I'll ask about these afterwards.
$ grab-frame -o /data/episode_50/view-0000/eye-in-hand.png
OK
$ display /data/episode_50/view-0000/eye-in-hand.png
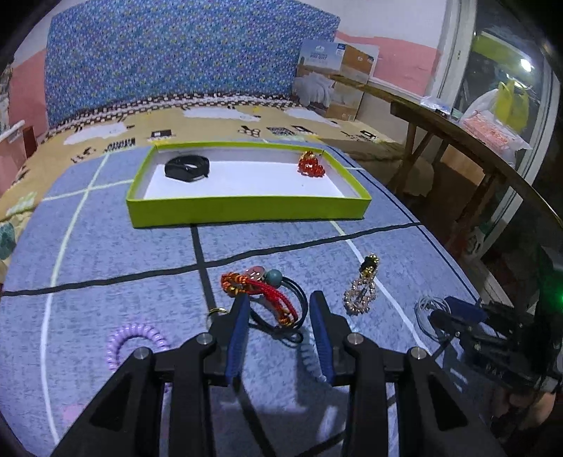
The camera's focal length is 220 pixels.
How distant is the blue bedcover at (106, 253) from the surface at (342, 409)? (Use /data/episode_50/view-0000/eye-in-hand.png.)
23.3 centimeters
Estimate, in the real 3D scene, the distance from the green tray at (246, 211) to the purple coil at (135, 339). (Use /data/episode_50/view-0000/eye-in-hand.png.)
15.3 centimeters
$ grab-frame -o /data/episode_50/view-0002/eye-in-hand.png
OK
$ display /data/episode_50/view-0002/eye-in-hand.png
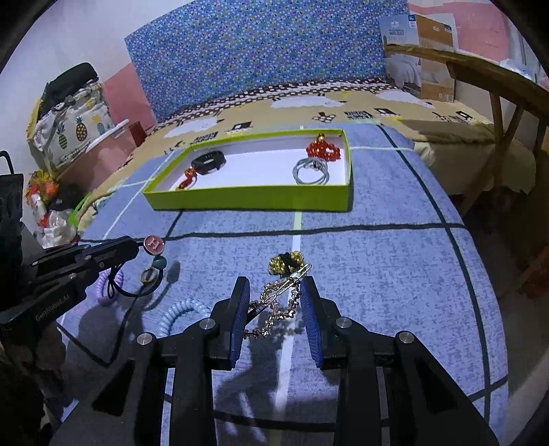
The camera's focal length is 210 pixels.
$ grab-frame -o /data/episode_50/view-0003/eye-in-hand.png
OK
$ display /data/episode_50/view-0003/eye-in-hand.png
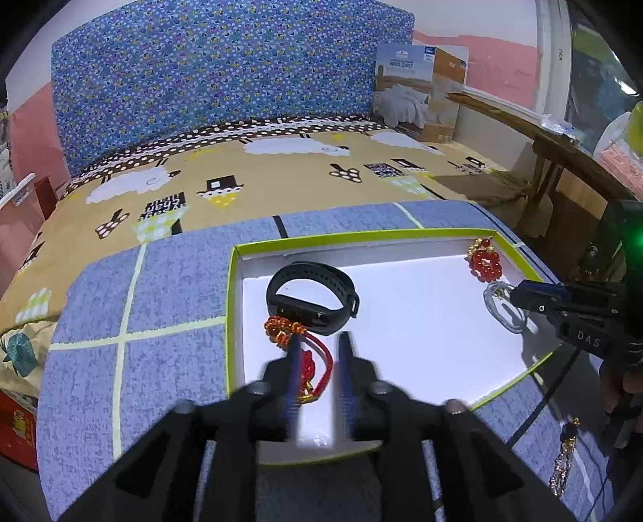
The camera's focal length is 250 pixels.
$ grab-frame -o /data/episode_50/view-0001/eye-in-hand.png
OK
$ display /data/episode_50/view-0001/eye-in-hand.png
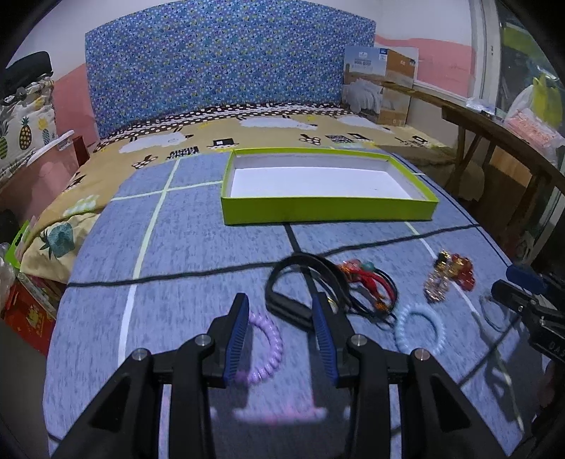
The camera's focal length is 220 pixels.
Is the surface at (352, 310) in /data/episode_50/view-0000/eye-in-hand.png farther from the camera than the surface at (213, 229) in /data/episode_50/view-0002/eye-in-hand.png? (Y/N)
N
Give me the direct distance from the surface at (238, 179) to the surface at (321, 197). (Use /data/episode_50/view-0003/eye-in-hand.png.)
21.1 centimeters
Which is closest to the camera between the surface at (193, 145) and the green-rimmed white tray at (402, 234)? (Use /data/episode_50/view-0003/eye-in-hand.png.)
the green-rimmed white tray at (402, 234)
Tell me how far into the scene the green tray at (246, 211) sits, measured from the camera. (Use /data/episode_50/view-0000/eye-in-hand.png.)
21.1 centimeters
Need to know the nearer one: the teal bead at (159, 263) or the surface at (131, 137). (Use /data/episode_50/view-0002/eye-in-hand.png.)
the teal bead at (159, 263)
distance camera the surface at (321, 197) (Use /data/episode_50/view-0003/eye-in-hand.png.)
46.2 centimeters
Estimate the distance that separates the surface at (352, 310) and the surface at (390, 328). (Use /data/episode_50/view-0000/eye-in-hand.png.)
4.2 centimeters
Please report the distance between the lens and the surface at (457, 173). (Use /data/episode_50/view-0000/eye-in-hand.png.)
86.8 centimeters
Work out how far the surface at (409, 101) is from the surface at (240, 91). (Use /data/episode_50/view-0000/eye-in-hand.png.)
117.6 centimeters
